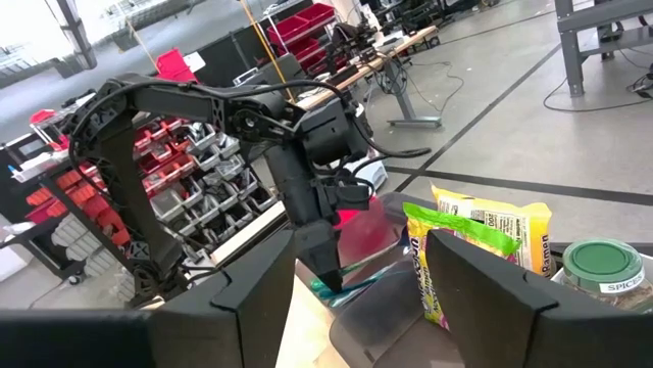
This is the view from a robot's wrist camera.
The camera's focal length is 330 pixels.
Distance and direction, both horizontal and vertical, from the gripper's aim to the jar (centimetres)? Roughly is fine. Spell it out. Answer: eighteen centimetres to the right / eight centimetres down
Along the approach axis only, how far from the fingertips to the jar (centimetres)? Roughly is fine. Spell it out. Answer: ten centimetres
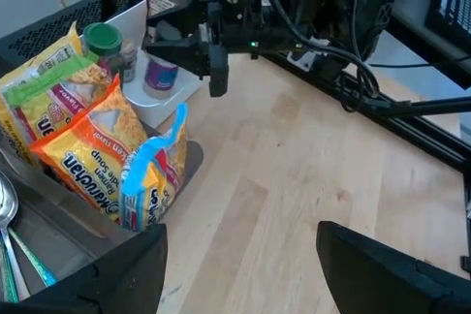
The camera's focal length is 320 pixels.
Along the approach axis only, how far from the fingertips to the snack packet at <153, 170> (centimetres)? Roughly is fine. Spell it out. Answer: nineteen centimetres
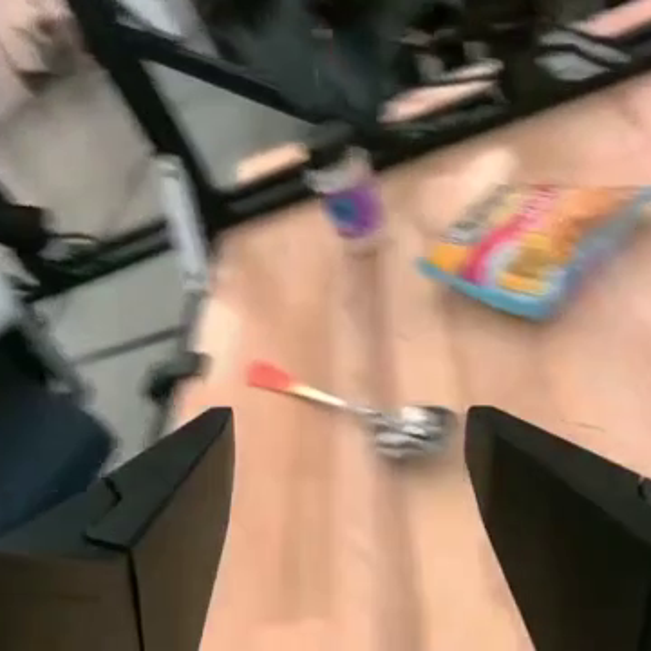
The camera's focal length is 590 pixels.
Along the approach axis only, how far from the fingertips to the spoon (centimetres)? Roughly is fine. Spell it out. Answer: twenty centimetres
